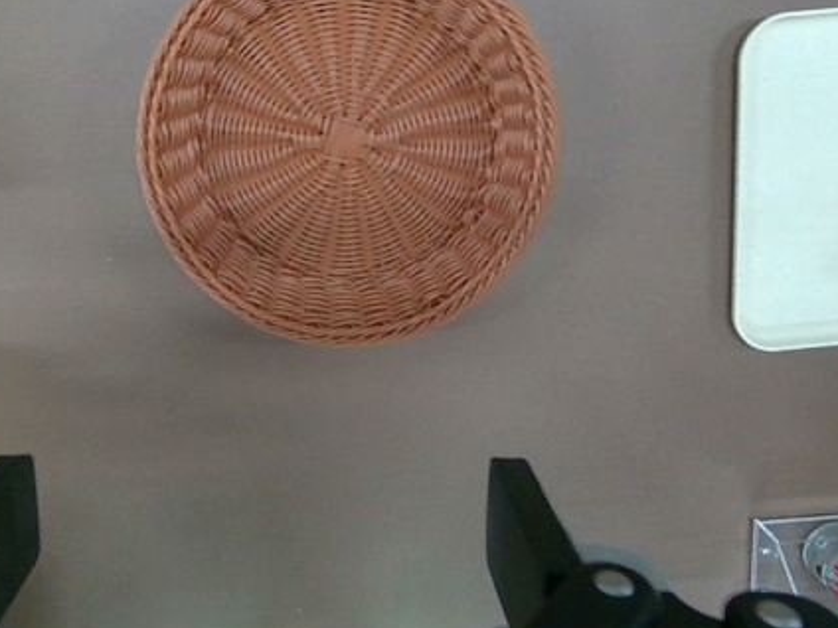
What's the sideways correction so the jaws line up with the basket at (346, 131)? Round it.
right by 3 centimeters
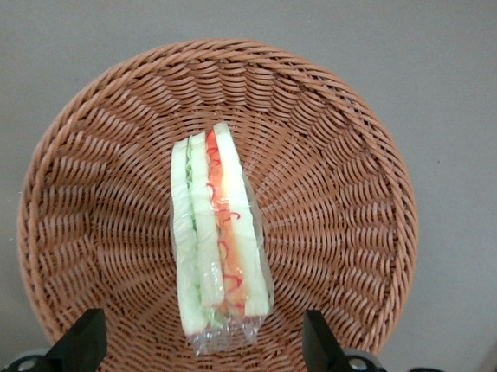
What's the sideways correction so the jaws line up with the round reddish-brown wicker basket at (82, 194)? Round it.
left by 11 centimeters
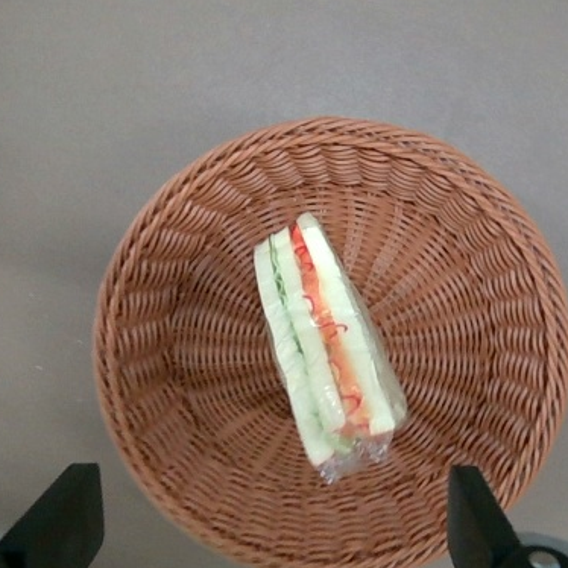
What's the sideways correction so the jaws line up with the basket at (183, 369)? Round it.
left by 8 centimeters
